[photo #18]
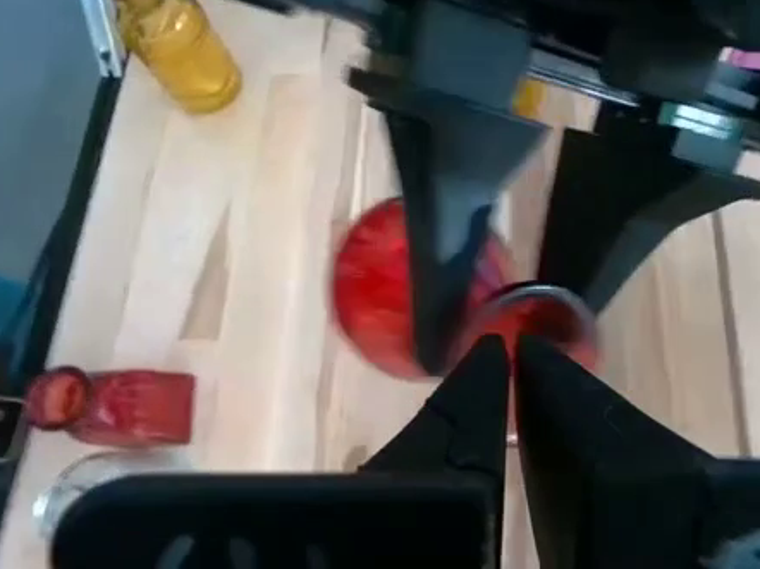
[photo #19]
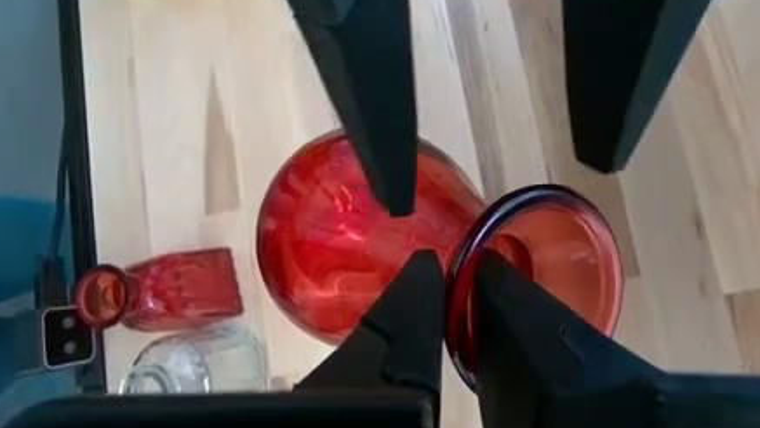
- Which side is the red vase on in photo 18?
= left
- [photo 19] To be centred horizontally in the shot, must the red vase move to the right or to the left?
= right
